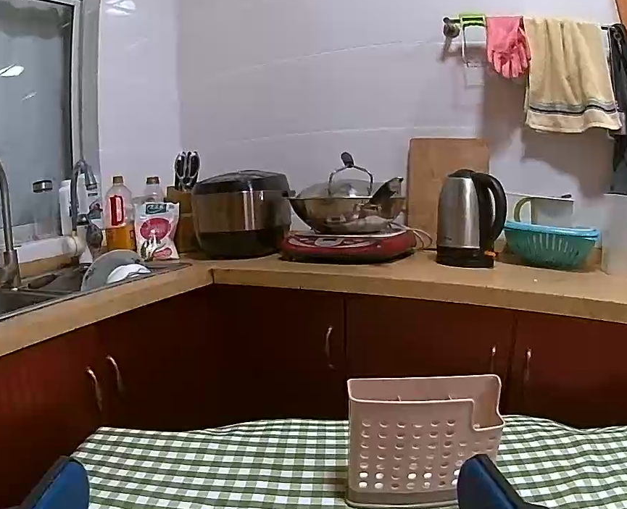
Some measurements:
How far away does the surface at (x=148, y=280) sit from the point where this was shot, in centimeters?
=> ~93.6 centimeters
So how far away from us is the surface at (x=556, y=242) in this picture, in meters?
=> ~0.995 meters
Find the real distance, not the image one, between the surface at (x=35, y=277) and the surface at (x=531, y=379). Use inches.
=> ~49.1 inches
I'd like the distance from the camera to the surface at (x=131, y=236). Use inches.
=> ~50.8 inches
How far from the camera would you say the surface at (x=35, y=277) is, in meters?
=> ~1.065 meters
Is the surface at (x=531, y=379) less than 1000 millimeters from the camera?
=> yes
